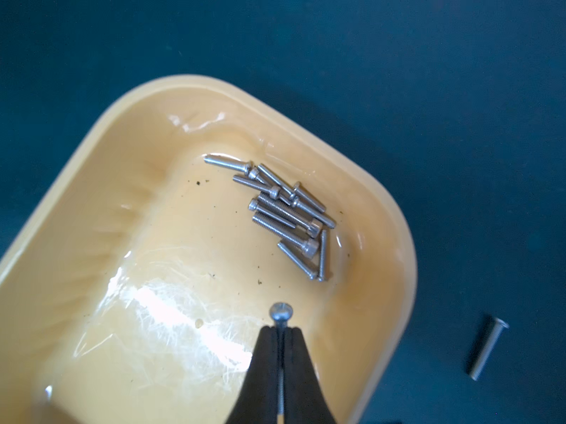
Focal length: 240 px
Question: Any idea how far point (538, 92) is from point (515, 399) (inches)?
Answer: 8.7 inches.

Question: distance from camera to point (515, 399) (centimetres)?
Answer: 18.0 centimetres.

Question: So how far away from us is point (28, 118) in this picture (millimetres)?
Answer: 168 millimetres.

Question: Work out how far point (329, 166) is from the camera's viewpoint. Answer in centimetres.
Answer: 12.8 centimetres.

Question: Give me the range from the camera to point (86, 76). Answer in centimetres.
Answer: 17.5 centimetres.

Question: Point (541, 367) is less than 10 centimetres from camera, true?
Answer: No.

